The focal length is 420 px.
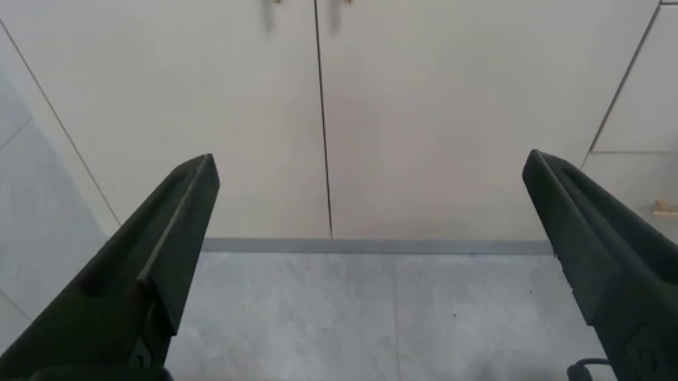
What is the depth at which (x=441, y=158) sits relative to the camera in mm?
672

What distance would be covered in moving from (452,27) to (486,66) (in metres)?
0.075

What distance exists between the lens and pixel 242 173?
71.7 centimetres

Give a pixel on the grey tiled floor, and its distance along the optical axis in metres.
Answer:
(381, 322), 0.825 metres

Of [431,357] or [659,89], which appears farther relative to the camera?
[431,357]

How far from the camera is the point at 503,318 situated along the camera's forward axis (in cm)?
82.1

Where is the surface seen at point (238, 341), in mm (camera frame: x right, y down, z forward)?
(-192, 289, 808)

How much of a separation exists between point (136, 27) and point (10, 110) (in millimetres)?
250

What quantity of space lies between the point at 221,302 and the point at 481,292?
0.533 meters

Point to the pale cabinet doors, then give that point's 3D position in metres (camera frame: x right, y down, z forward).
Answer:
[448, 76], at (0.151, -0.155, 0.572)

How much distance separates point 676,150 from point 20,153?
100.7cm

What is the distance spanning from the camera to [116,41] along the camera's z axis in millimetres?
562

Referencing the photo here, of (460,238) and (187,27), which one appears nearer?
(187,27)

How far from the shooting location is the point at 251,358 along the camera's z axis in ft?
2.569

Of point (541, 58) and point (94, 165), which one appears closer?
point (541, 58)

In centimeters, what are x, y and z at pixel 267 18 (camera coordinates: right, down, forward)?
(-8.9, -21.7, 52.9)

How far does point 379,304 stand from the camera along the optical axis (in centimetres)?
85.2

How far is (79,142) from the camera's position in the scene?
69.0 centimetres

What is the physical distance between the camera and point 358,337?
806mm
